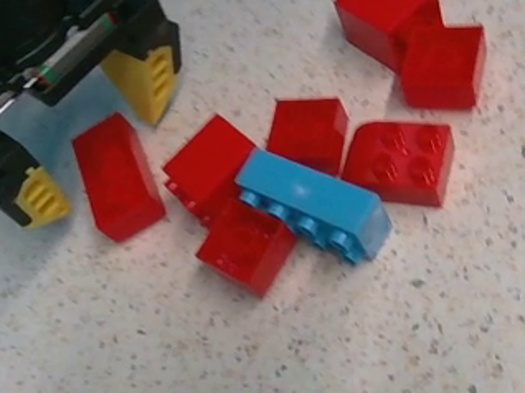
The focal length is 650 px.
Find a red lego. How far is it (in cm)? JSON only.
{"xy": [118, 175], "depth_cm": 33.0}
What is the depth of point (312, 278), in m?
0.29
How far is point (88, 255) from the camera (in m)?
0.34
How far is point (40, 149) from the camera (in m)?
0.40
